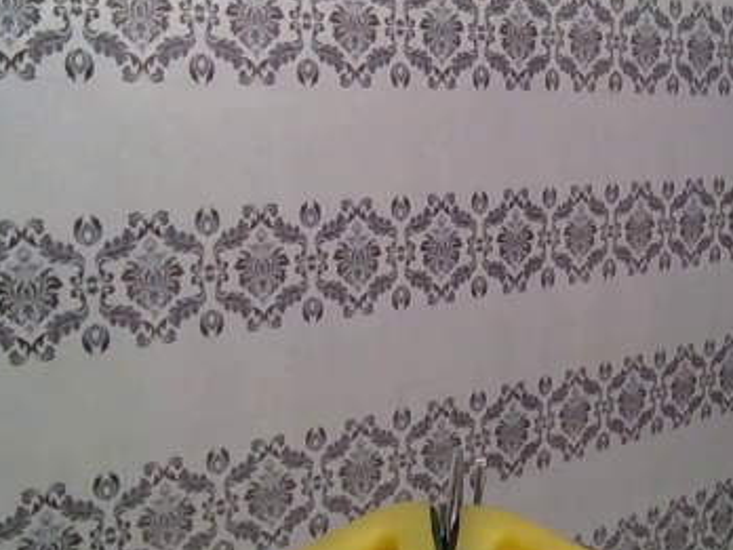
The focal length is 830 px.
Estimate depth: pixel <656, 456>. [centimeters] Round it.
It's about 66 cm away.
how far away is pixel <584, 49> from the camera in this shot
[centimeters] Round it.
56 cm, roughly.
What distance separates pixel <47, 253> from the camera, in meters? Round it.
0.42 m from the camera.
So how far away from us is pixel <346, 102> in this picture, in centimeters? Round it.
I'd estimate 48 cm.
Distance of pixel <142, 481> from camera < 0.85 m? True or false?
true
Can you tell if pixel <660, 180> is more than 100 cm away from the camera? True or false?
false
